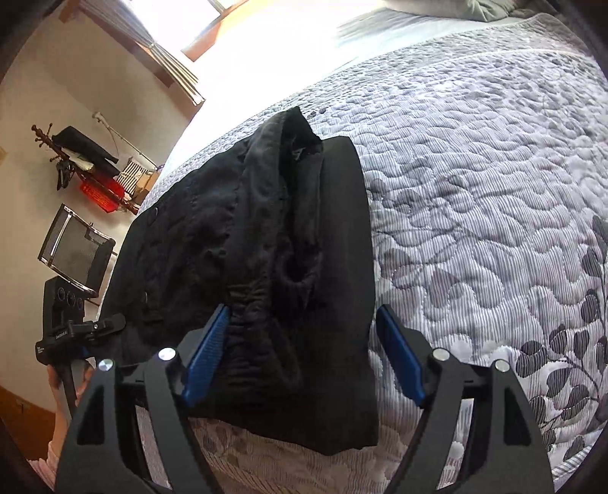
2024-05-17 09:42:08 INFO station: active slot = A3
Compute the norm of the vector from the pants at (266, 243) to point (205, 281). Report lengths in centimeters.
Estimated: 4.9 cm.
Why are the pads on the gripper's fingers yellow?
They're blue, not yellow.
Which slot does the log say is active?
The log says the active slot is A3.
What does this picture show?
A folded black garment lies on a patterned quilted bedspread in front of a gripper with two open fingers.
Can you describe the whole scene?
A folded piece of black clothing rests on a bed with a grey and white quilted cover decorated with dark leaves. Two dark gripper fingers with blue pads reach in from the bottom, and a hand holding another black device is at the left. In the background are a chair, a rack with things hanging on it, and a bright window with a curtain.
Order the pants at (266, 243) and point (117, 244) by distance to the camera: which is closest?
Pretty sure it's the pants at (266, 243).
How far into the scene is point (229, 377), counting from the camera? Report lengths in centimeters.
It's 8.8 cm away.
